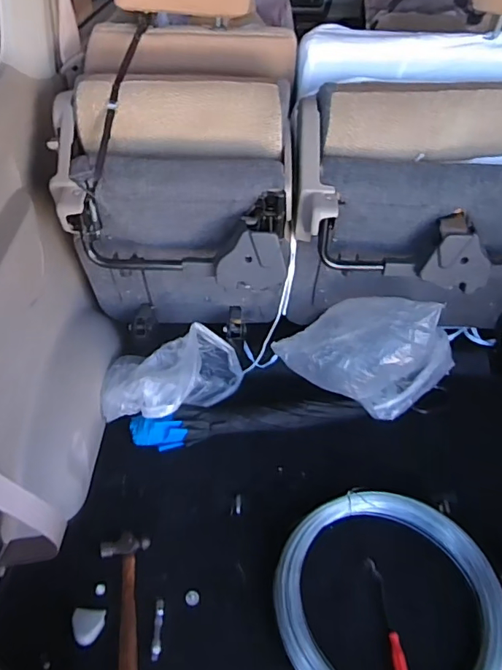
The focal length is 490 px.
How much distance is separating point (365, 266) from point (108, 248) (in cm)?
56.6

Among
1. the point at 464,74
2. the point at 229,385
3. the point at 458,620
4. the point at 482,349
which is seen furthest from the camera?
the point at 482,349

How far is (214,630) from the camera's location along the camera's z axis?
91.4 centimetres

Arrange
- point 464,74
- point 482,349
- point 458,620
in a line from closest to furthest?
point 458,620 → point 464,74 → point 482,349

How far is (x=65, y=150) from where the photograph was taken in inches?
38.24

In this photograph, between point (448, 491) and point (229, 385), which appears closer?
point (448, 491)

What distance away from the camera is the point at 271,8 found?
5.917ft

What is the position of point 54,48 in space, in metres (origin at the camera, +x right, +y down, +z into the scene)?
(-0.430, -0.626, 1.078)

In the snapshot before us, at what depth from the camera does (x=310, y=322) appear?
4.328 feet

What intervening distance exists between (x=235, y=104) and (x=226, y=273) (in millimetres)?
328

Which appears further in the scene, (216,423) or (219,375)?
(219,375)

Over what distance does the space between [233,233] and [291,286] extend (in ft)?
0.760

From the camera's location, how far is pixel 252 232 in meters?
0.943

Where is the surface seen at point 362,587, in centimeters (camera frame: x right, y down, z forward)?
(22.1, 50.2, 98.1)

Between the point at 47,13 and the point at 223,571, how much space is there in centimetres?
120.3

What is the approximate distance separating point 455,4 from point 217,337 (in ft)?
4.171

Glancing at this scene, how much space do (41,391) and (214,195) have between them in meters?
0.536

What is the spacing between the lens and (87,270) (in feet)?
4.022

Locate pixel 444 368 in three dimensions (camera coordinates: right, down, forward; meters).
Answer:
(0.501, 0.088, 1.275)

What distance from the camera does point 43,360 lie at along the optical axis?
1.029 meters

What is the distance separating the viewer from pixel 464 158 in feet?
3.401

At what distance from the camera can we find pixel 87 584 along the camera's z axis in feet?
3.134

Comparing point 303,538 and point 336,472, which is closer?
point 303,538
